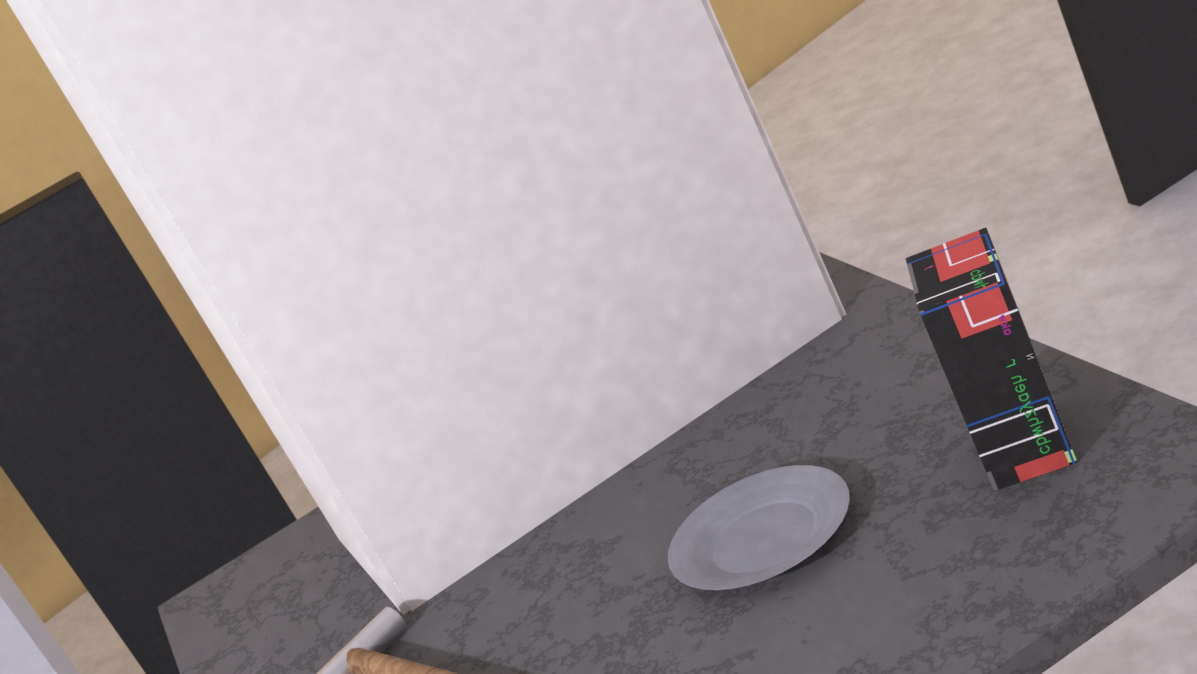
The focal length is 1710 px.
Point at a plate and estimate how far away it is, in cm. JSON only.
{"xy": [758, 527], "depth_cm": 139.8}
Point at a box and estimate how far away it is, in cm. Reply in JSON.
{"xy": [989, 359], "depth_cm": 125.3}
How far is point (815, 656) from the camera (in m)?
1.227
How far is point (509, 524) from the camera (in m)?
1.559
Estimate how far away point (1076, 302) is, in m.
3.010
